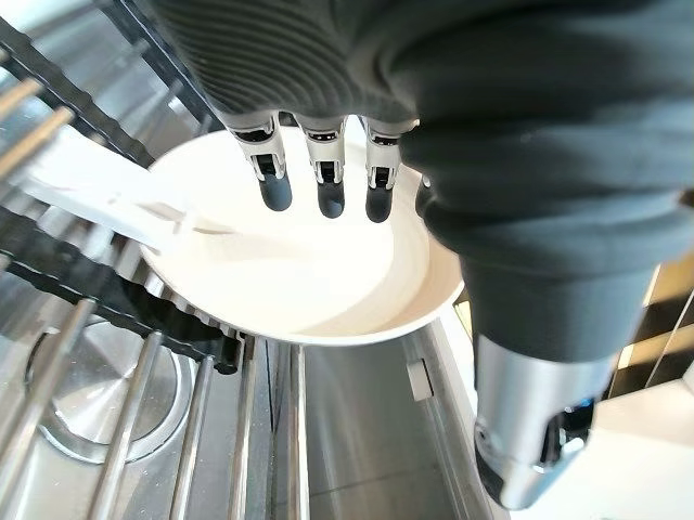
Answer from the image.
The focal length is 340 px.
> What is the distance between the camera and the spot at (277, 180)?
Approximately 5.8 inches
> Please estimate how far the spot at (268, 90) lies from the spot at (213, 247).
Approximately 5.3 inches
> What's the camera's distance to the spot at (264, 213)?
Approximately 8.9 inches
> distance the spot at (585, 378) and the spot at (264, 213)
Approximately 8.0 inches
> What is the distance between the camera and the spot at (176, 33)?
Approximately 2.6 inches
> How much more distant than the spot at (345, 93) is the spot at (213, 247)?
Approximately 4.7 inches
